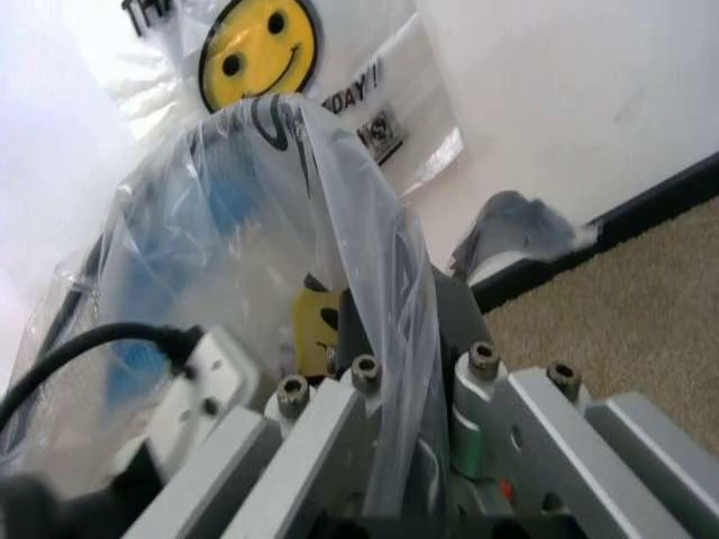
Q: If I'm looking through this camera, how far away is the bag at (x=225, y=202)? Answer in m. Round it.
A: Roughly 0.17 meters from the viewpoint.
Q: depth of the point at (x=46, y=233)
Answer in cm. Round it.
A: I'd estimate 48 centimeters.
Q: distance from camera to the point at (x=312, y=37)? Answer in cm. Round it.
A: It's 35 centimeters away.
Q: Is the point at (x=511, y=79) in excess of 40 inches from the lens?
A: No.
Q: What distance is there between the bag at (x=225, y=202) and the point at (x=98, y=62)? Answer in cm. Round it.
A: Best guess: 30 centimeters.
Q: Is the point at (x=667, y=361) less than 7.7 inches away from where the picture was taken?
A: No.
